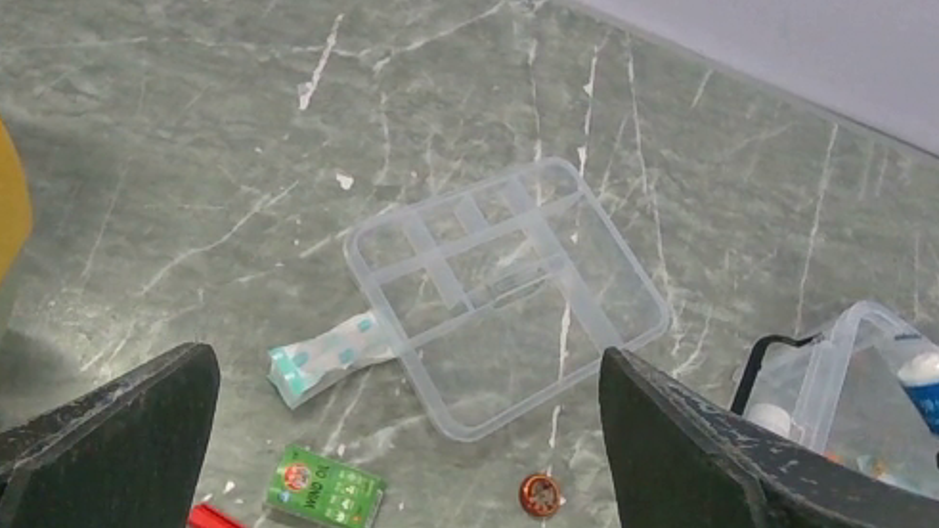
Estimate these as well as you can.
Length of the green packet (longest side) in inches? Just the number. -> 2.4
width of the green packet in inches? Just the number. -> 1.3
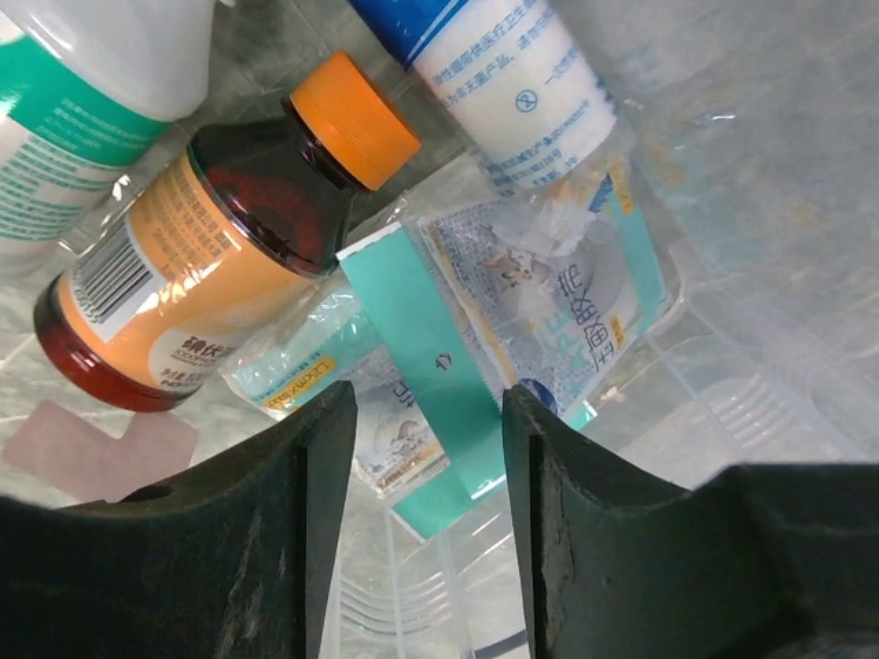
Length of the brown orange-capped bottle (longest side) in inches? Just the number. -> 3.8
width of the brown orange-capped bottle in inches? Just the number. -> 1.6
